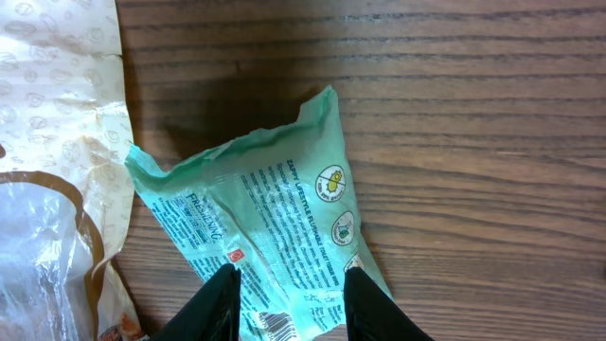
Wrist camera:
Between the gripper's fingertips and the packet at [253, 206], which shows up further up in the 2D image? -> the packet at [253, 206]
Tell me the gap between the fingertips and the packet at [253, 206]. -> about 3.0 cm
